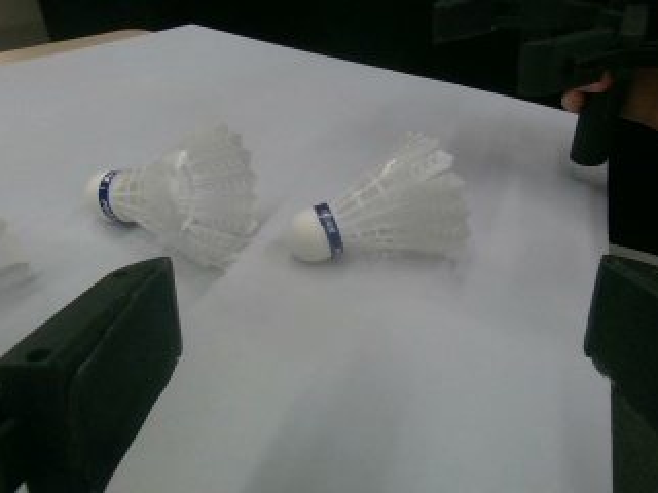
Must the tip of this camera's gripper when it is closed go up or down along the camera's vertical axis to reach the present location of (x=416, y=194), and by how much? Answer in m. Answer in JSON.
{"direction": "up", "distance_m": 0.031}

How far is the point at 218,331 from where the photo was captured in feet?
0.586

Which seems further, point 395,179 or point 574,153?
point 574,153

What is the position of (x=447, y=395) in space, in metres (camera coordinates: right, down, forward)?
(0.044, 0.056, 0.167)

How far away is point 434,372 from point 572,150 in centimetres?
22.1

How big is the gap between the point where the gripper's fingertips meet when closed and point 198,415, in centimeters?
8.2

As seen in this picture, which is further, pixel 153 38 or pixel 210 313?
pixel 153 38

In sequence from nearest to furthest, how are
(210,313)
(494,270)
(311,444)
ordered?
(311,444) < (210,313) < (494,270)

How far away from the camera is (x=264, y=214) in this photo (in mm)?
247

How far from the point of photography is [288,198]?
26.5cm

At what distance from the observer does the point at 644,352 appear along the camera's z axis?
0.077 m

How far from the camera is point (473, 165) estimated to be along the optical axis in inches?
12.77

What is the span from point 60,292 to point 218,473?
10.6 centimetres

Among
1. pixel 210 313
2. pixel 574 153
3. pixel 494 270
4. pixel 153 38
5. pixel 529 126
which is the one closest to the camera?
pixel 210 313

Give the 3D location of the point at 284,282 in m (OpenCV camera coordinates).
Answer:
(-0.020, 0.016, 0.205)

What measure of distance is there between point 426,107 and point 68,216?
0.310m

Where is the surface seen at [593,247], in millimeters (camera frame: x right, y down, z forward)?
(153, 1, 255)

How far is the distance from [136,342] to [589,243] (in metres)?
0.263

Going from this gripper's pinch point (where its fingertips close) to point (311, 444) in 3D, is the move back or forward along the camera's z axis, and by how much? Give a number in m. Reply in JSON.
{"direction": "forward", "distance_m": 0.033}

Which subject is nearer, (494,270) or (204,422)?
(204,422)

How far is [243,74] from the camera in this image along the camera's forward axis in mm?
431

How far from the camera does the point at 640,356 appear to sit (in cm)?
7.8

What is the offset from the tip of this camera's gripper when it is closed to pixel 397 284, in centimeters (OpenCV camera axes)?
(2.2, 1.0, 9.9)

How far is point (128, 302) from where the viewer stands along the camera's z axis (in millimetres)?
70

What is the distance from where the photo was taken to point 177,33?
20.54 inches

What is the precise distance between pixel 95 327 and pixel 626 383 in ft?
0.298
